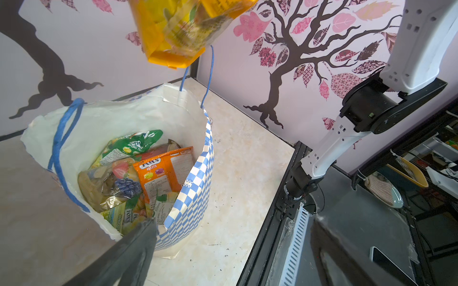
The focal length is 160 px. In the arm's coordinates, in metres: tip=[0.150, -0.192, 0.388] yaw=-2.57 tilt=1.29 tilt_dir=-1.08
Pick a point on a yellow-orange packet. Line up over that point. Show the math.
Yellow-orange packet: pixel (173, 29)
Going straight down, the gripper lands: below the picture
Gap right in the picture ≈ -0.070 m
Gap up in the picture ≈ 0.148 m
Picture right, in the arm's axes = (cos(yaw), sin(yaw)) = (cos(-2.57), sin(-2.57)) = (-0.841, -0.541)
Picture up, in the arm's axes = (-sin(yaw), cos(yaw)) = (0.541, -0.841)
Move = gap right × picture right + gap up × picture up = -0.070 × (-0.841, -0.541) + 0.148 × (0.541, -0.841) = (0.139, -0.087) m
New position = tip + move = (0.150, -0.192) + (0.139, -0.087) = (0.289, -0.279) m
Length of the move = √(0.139² + (-0.087)²) = 0.164 m
Lined up before the move (within 0.02 m)? 0.164 ≥ 0.02, so no
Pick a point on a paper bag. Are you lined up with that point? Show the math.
Paper bag: pixel (195, 198)
Going straight down, the gripper lands: below the picture
Gap right in the picture ≈ -0.016 m
Gap up in the picture ≈ 0.085 m
Picture right, in the arm's axes = (cos(yaw), sin(yaw)) = (cos(-2.57), sin(-2.57)) = (-0.841, -0.541)
Picture up, in the arm's axes = (-sin(yaw), cos(yaw)) = (0.541, -0.841)
Move = gap right × picture right + gap up × picture up = -0.016 × (-0.841, -0.541) + 0.085 × (0.541, -0.841) = (0.059, -0.063) m
New position = tip + move = (0.150, -0.192) + (0.059, -0.063) = (0.209, -0.255) m
Length of the move = √(0.059² + (-0.063)²) = 0.086 m
Lined up (within 0.02 m)? 0.086 ≥ 0.02, so no
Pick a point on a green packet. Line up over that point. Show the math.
Green packet: pixel (133, 143)
Going straight down, the gripper lands: below the picture
Gap right in the picture ≈ -0.174 m
Gap up in the picture ≈ 0.233 m
Picture right, in the arm's axes = (cos(yaw), sin(yaw)) = (cos(-2.57), sin(-2.57)) = (-0.841, -0.541)
Picture up, in the arm's axes = (-sin(yaw), cos(yaw)) = (0.541, -0.841)
Move = gap right × picture right + gap up × picture up = -0.174 × (-0.841, -0.541) + 0.233 × (0.541, -0.841) = (0.272, -0.102) m
New position = tip + move = (0.150, -0.192) + (0.272, -0.102) = (0.422, -0.294) m
Length of the move = √(0.272² + (-0.102)²) = 0.290 m
Lined up before the move (within 0.02 m)? 0.290 ≥ 0.02, so no
